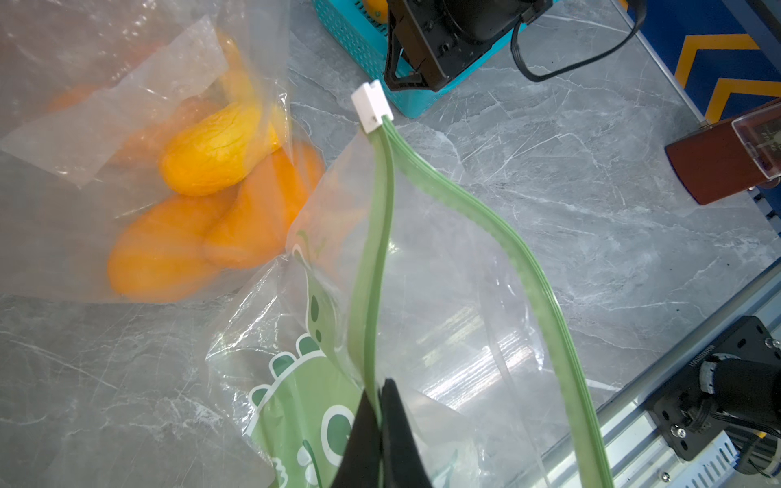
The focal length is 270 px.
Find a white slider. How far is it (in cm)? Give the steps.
Location: (371, 105)
Opposite edges: (363, 83), (379, 126)
Size in the image = √((379 − 363)² + (126 − 83)²) = 46 px
True size ≈ 1.8 cm
Distance = focal length × true size / size in the image = 270 × 1.8 / 46 = 10.6 cm
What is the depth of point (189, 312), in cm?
30.3
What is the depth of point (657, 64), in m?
0.436
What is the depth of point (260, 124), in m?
0.247
